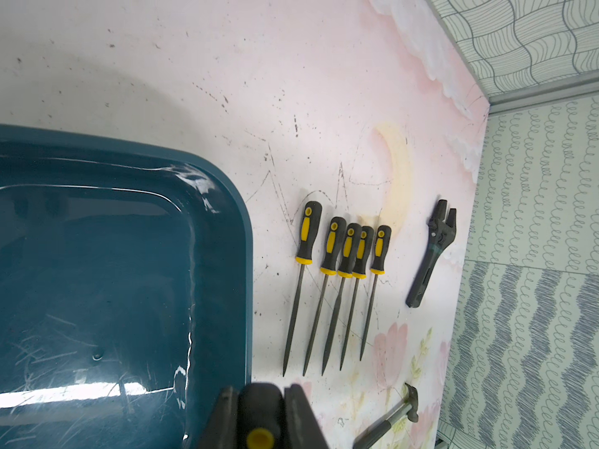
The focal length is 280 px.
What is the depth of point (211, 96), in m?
0.227
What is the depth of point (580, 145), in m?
0.546
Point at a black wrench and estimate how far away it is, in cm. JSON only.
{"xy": [433, 251], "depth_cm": 47.9}
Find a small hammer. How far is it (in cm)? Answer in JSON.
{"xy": [384, 427], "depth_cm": 43.3}
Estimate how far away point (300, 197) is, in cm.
29.7
